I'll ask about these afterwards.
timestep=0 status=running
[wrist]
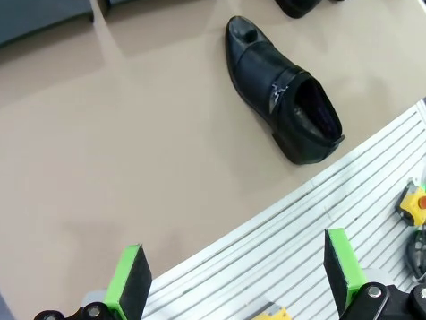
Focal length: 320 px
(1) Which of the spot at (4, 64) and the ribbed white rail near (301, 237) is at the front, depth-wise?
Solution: The spot at (4, 64)
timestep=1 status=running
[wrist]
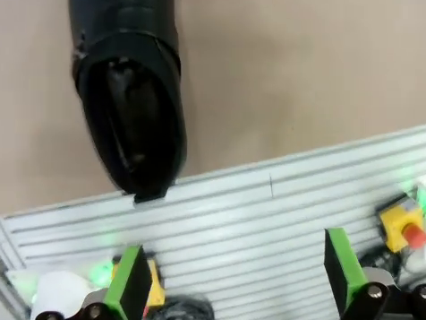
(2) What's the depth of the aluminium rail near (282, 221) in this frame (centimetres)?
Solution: Approx. 54.5cm
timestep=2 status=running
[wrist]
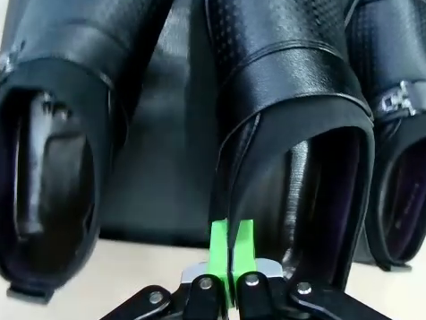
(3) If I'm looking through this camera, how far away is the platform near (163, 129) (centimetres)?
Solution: Approx. 23.2cm
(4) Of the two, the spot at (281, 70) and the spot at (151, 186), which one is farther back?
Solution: The spot at (151, 186)
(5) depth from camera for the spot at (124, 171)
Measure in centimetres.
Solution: Approx. 23.4cm
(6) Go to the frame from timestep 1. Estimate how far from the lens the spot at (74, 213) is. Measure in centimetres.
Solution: Approx. 49.7cm
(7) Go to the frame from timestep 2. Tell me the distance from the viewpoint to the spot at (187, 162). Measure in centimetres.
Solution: Approx. 24.1cm
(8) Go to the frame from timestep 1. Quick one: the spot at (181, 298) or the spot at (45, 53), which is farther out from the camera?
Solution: The spot at (181, 298)
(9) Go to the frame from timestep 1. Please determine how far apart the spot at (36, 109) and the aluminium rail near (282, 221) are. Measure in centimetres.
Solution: Approx. 42.2cm
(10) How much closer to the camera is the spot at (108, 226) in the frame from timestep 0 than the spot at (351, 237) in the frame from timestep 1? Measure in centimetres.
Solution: 16.1cm
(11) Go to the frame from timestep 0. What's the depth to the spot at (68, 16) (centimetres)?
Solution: Approx. 39.1cm
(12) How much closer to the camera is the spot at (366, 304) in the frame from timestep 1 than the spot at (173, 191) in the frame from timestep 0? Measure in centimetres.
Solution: 36.2cm
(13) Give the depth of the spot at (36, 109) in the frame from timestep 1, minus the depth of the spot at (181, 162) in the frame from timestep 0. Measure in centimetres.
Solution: -18.2cm
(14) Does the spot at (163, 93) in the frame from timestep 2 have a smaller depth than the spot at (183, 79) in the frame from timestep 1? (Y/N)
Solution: Y
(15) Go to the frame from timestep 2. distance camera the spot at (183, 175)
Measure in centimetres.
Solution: Approx. 24.3cm
